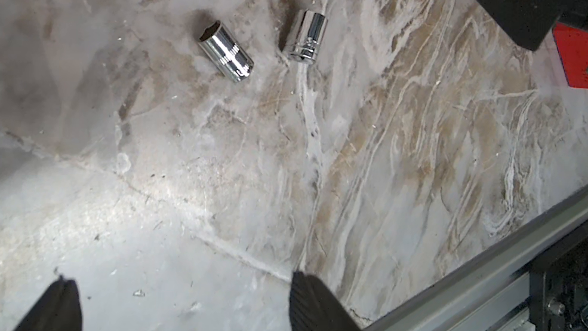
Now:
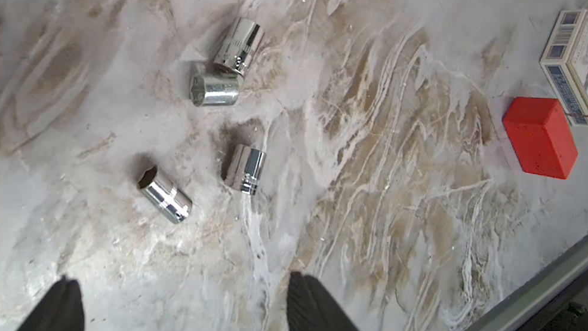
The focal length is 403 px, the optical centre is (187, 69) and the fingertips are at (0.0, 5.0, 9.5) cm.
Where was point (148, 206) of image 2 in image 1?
[207, 66]
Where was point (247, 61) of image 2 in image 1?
out of view
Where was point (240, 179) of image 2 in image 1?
[302, 45]
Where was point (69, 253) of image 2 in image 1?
[130, 104]
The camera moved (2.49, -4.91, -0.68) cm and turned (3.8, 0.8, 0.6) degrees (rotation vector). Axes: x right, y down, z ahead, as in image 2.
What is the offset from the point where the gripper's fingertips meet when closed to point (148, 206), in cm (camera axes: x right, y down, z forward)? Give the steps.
In image 1: (207, 66)
Lens distortion: small, but non-square pixels can throw off triangulation
Depth by eye ≈ 19.0 cm
Right of the camera ≈ -1.8 cm
Down from the camera ≈ 6.0 cm
From the fingertips = (right, down, depth) - fingertips = (-1.8, 6.0, 19.0) - (0.0, 5.0, 9.5) = (-1.8, 1.0, 9.5) cm
Between the fingers? no
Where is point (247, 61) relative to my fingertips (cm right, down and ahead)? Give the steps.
In image 1: out of view, so can't triangulate
Depth by eye ≈ 19.4 cm
Right of the camera = (x - centre x) * depth / focal length = (247 - 187) * 19.4 / 403 = 2.9 cm
Down from the camera = (y - centre y) * depth / focal length = (61 - 69) * 19.4 / 403 = -0.4 cm
From the fingertips = (right, down, depth) - fingertips = (2.9, -0.4, 19.4) - (0.0, 5.0, 9.5) = (2.9, -5.4, 9.9) cm
Between the fingers? no
